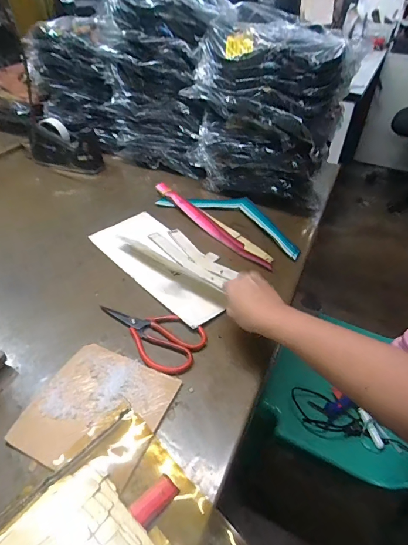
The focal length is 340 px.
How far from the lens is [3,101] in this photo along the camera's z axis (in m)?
0.99

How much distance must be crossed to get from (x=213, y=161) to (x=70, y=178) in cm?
39.6

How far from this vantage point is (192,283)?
611mm

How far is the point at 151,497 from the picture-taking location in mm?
365

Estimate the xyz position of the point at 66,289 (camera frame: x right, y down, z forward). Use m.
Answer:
(-0.241, 0.029, 0.598)

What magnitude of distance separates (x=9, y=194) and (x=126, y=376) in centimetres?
63.0

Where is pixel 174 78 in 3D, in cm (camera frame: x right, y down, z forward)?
(-6.9, -45.3, 79.8)

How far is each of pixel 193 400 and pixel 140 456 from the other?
0.302 feet

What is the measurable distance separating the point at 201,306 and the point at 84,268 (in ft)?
0.80

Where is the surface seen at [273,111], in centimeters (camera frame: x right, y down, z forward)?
(13.0, -30.1, 64.0)

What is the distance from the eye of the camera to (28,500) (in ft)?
1.17

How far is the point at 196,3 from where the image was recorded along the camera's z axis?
724mm

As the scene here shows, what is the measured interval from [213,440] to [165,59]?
29.29 inches

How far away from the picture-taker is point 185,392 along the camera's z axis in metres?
0.46

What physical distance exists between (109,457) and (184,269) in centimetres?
33.6

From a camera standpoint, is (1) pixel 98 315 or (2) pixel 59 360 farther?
(1) pixel 98 315

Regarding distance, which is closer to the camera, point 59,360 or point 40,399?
point 40,399

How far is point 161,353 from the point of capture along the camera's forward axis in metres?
0.50

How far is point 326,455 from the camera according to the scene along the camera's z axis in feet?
2.23

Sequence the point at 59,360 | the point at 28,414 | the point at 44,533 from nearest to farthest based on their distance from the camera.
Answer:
the point at 44,533
the point at 28,414
the point at 59,360

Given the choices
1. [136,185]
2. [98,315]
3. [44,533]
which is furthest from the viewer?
[136,185]

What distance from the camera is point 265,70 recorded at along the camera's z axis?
0.64 meters

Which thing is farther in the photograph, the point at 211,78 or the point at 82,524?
the point at 211,78
